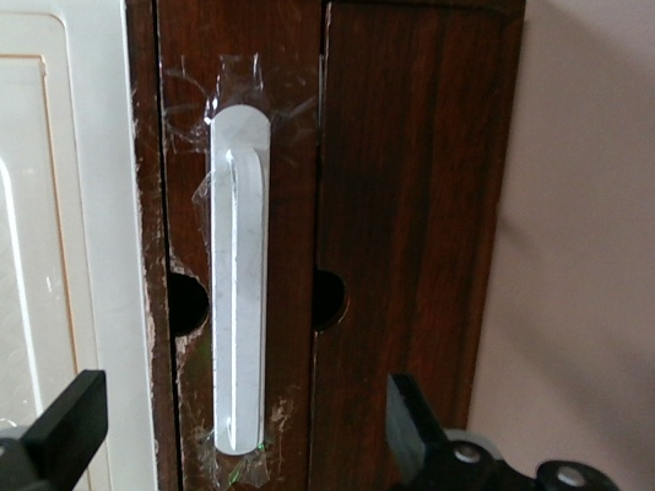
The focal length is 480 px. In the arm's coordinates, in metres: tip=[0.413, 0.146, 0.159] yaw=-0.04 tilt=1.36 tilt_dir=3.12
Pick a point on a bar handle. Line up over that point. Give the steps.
Bar handle: at (238, 296)
Spot straight below the gripper: (649, 307)
Gap right in the image ~ -0.065 m
Gap up in the image ~ -0.004 m
Image right, in the arm's axes = (cos(yaw), sin(yaw)) = (cos(-0.04), sin(-0.04)) = (0.999, -0.040)
Image up, in the arm's axes = (-sin(yaw), cos(yaw)) = (0.040, 0.999)
Move = gap right * image right + gap up * image up = -0.065 * (0.999, -0.040) + (-0.004) * (0.040, 0.999) = (-0.065, -0.001) m
Target = tip + move = (0.413, 0.146) + (-0.065, -0.001) = (0.348, 0.145) m
Distance to move = sqrt((-0.065)**2 + (-0.001)**2) = 0.065 m
Lined up before moving (within 0.02 m)? 0.065 >= 0.02, so no
